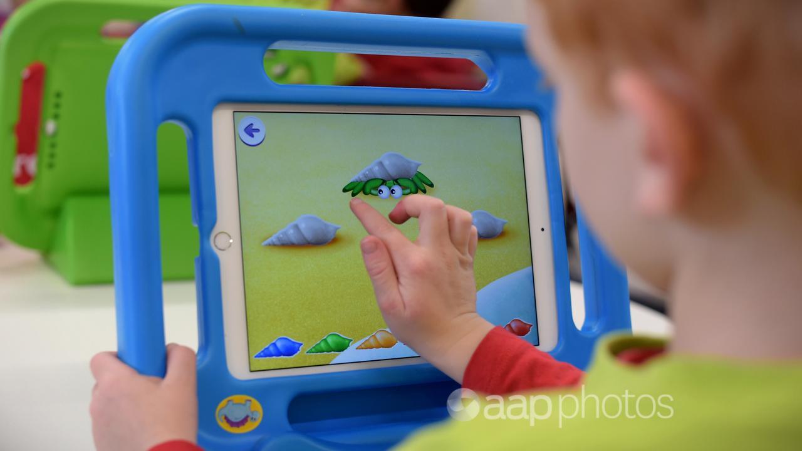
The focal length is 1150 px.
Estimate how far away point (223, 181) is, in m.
0.768
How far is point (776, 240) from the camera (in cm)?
50.8
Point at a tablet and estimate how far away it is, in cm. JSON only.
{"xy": [323, 236], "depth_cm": 79.0}
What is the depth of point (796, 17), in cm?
49.2
